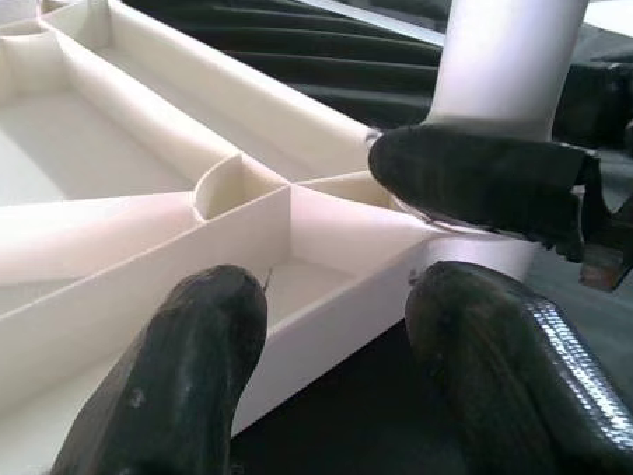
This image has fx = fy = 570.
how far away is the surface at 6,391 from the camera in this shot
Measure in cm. 16.1 cm.
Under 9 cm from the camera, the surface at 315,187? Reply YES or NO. NO
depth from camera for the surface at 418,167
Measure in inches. About 6.6 in.
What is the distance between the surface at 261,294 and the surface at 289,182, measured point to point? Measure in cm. That's roughly 10.7 cm.
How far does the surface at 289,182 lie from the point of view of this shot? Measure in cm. It's 20.3 cm away.
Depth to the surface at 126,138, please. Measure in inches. It's roughly 10.5 in from the lens.
